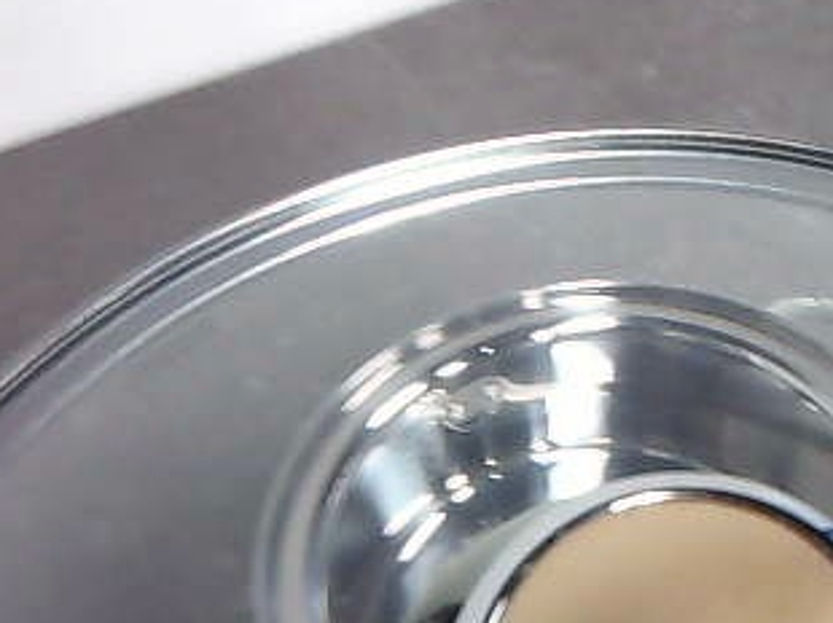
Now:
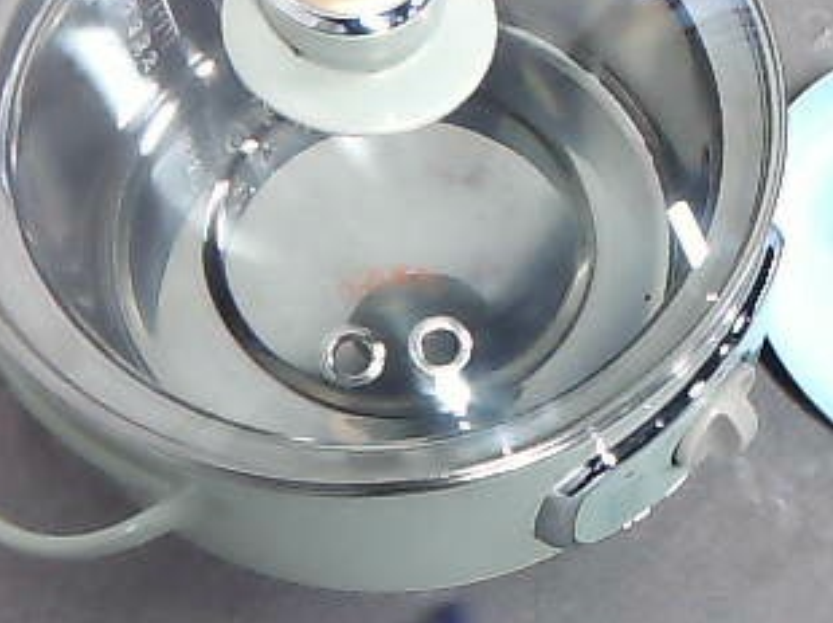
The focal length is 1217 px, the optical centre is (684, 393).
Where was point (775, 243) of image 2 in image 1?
out of view
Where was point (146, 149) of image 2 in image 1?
[423, 559]
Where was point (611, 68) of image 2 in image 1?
hidden
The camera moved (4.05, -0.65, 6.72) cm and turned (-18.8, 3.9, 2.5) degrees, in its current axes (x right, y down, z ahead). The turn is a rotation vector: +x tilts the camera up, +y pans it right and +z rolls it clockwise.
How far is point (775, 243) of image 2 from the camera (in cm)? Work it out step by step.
In image 1: out of view, so can't triangulate
Depth ≈ 36.3 cm
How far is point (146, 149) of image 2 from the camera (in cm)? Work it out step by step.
In image 1: (423, 559)
Lens distortion: small
Corrected for the turn = (423, 559) rotated by (18.8, -3.9, -2.5) degrees = (331, 169)
Parallax in x = 331 − 146 = 185 px
Pixels from centre = 331 − 684 = -353 px
Depth = (focal length × move right − pixels from centre × move ahead) / parallax = (1217 × 4.05 − (-353) × 6.72) / 185 = (4928.85 − (-2372.16)) / 185 = 7301.01 / 185 = 39.5 cm
